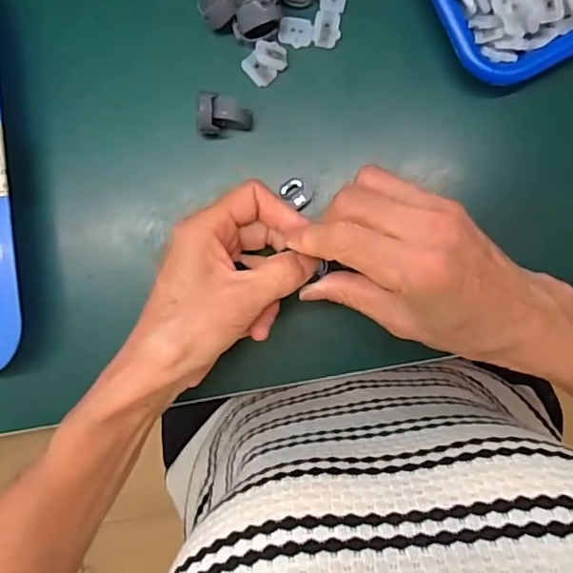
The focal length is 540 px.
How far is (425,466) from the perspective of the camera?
0.858ft

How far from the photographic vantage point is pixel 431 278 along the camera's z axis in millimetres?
240

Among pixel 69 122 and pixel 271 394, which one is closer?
pixel 69 122

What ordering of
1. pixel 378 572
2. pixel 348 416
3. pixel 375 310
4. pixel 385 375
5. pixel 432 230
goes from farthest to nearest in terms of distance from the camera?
pixel 385 375 → pixel 348 416 → pixel 375 310 → pixel 432 230 → pixel 378 572

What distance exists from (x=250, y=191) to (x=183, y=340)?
8.9 cm

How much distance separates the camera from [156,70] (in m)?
0.366

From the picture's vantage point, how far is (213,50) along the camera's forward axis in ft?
1.184

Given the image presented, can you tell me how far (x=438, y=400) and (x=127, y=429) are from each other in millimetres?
192

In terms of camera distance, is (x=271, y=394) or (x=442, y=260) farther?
(x=271, y=394)

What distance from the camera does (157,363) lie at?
0.262m

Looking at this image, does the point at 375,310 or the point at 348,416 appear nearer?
the point at 375,310

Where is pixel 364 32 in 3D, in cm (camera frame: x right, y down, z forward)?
(5.0, -16.5, 35.1)

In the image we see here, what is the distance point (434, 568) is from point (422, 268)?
12.4cm

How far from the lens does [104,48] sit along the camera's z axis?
0.364 meters

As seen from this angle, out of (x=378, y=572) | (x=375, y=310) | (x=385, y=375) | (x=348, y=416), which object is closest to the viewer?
(x=378, y=572)

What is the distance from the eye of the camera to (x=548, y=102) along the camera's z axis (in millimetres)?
362

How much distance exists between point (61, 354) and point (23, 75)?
0.644 feet

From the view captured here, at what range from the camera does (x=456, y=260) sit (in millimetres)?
245

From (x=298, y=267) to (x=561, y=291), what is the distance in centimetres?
13.9

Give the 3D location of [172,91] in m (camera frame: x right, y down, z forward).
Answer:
(-0.078, -0.133, 0.368)

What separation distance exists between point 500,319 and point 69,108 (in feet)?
1.013

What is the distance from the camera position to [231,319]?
265 mm

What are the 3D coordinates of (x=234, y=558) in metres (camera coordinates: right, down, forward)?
(-0.023, 0.119, 0.237)
